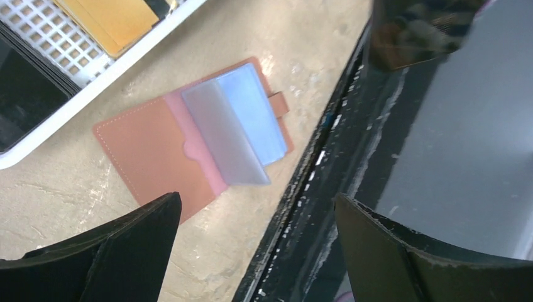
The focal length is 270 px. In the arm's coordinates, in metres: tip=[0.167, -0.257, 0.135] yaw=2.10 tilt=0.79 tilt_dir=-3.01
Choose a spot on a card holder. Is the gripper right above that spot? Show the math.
Card holder: pixel (154, 146)
Spot straight below the gripper: (216, 164)
Error right in the image ~ -0.053 m
Error up in the image ~ 0.021 m
Image right, in the arm's axes = (cos(yaw), sin(yaw)) = (cos(2.10), sin(2.10)) = (-0.505, 0.863)
Image up, in the arm's axes = (-sin(yaw), cos(yaw)) = (-0.863, -0.505)
Move = error right * image right + error up * image up = -0.053 * (-0.505, 0.863) + 0.021 * (-0.863, -0.505) = (0.009, -0.056) m
Goal = tip + move = (0.167, -0.257) + (0.009, -0.056) = (0.176, -0.313) m
Distance to move = sqrt(0.009**2 + (-0.056)**2) = 0.057 m
Lined up (within 0.02 m)? 0.057 >= 0.02, so no
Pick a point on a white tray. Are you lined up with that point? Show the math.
White tray: pixel (34, 18)
Spot straight below the gripper: (216, 164)
Error right in the image ~ -0.128 m
Error up in the image ~ 0.113 m
Image right, in the arm's axes = (cos(yaw), sin(yaw)) = (cos(2.10), sin(2.10)) = (-0.505, 0.863)
Image up, in the arm's axes = (-sin(yaw), cos(yaw)) = (-0.863, -0.505)
Move = error right * image right + error up * image up = -0.128 * (-0.505, 0.863) + 0.113 * (-0.863, -0.505) = (-0.033, -0.168) m
Goal = tip + move = (0.167, -0.257) + (-0.033, -0.168) = (0.134, -0.425) m
Distance to move = sqrt((-0.033)**2 + (-0.168)**2) = 0.171 m
Lined up (within 0.02 m)? 0.171 >= 0.02, so no
